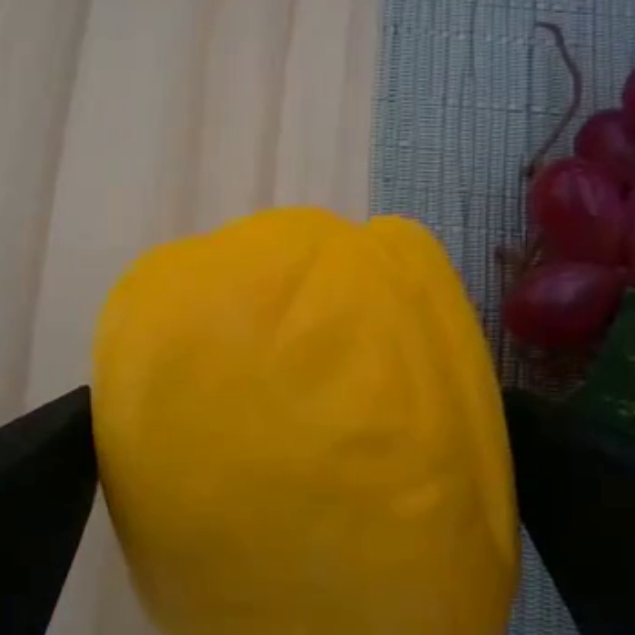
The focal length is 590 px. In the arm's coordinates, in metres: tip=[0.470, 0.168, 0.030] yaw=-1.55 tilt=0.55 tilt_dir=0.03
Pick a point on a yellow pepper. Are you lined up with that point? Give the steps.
Yellow pepper: at (303, 447)
Spot straight below the gripper: (313, 419)
Error right in the image ≈ -0.004 m
Error up in the image ≈ -0.004 m
Image right, in the arm's axes = (cos(yaw), sin(yaw)) = (cos(-1.55), sin(-1.55)) = (0.021, -1.000)
Image up, in the arm's axes = (-sin(yaw), cos(yaw)) = (1.000, 0.021)
Move = error right · image right + error up · image up = -0.004 · (0.021, -1.000) + (-0.004) · (1.000, 0.021) = (-0.004, 0.004) m
Target = tip + move = (0.470, 0.168) + (-0.004, 0.004) = (0.466, 0.172) m
Distance to move = √((-0.004)² + 0.004²) = 0.006 m
Lined up (within 0.02 m)? 0.006 < 0.02, so yes
